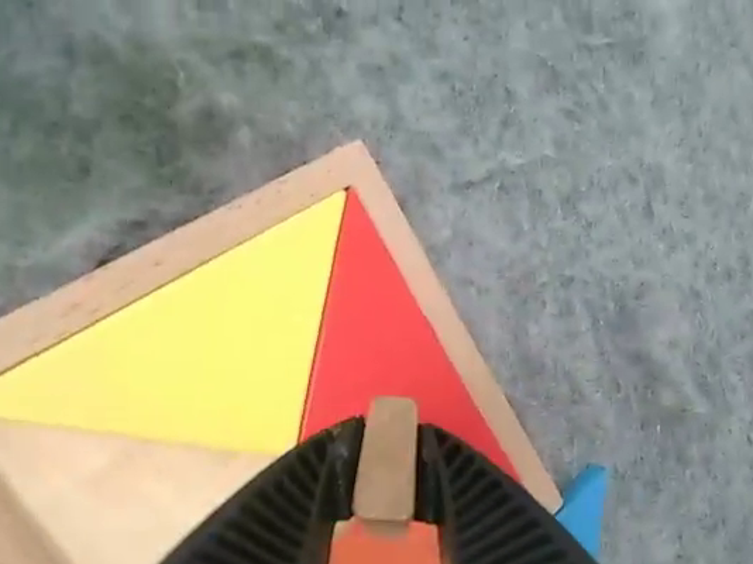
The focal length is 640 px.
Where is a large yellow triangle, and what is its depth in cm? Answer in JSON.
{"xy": [202, 365], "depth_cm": 14.9}
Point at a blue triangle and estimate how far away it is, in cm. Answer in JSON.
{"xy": [581, 511], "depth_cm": 20.3}
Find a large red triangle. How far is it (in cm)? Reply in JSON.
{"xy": [378, 346], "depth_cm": 17.0}
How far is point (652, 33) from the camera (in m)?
0.24
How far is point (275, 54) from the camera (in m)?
0.17
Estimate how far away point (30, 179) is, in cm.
14.6
